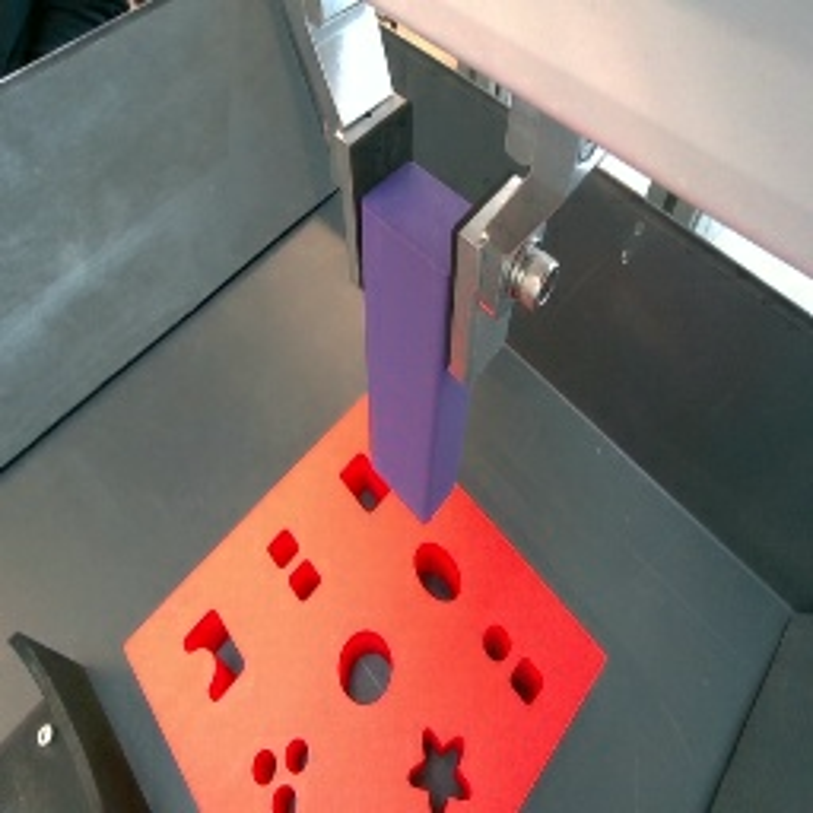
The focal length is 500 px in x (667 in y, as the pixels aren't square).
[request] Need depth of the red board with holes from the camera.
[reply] 0.326 meters
